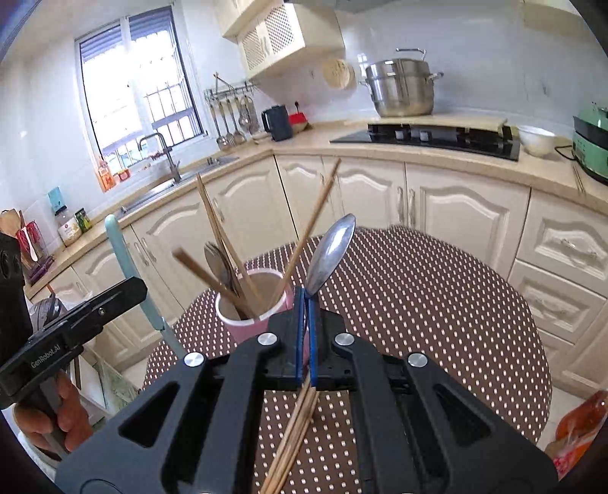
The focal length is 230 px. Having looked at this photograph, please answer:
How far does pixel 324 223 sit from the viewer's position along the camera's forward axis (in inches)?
48.04

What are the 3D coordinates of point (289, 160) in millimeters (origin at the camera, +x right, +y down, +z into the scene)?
(-86, -389, 1177)

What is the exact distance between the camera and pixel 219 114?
1495mm

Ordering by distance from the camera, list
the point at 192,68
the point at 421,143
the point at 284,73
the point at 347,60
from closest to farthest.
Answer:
the point at 421,143, the point at 347,60, the point at 192,68, the point at 284,73

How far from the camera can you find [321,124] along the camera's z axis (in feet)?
5.303

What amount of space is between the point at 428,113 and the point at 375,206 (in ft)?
1.483

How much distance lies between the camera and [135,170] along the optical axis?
1.290 m

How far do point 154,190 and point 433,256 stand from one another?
5.042 feet

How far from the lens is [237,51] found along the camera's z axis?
4.483ft

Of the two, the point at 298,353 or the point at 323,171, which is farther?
the point at 323,171

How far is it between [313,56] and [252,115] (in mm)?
677

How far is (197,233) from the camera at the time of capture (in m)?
1.123

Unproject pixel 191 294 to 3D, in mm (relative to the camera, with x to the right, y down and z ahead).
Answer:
(-650, 336, 1187)

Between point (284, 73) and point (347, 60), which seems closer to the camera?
point (347, 60)

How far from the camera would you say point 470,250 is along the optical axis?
596 millimetres

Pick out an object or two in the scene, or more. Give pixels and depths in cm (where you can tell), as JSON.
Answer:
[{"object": "dotted table", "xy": [437, 304], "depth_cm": 27.6}, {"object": "steel spoon", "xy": [330, 250]}]

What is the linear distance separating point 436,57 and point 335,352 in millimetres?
1258

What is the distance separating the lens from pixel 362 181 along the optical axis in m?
0.856
